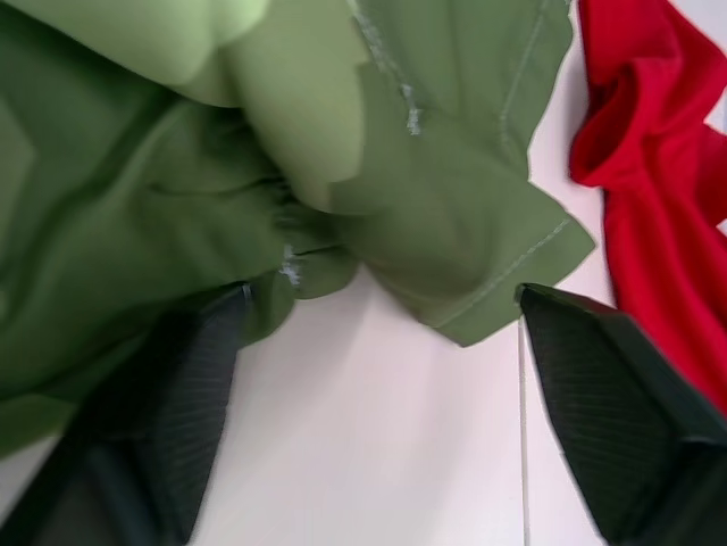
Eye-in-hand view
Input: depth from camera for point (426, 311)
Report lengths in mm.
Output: It's 142 millimetres away.
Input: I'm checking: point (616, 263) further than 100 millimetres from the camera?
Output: yes
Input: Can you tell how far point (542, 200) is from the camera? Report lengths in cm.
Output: 14.0 centimetres or so.
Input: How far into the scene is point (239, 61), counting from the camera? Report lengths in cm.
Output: About 6.7 centimetres.
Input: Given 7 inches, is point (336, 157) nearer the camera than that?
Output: yes
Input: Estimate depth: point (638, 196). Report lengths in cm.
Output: Somewhere near 23.6 centimetres.
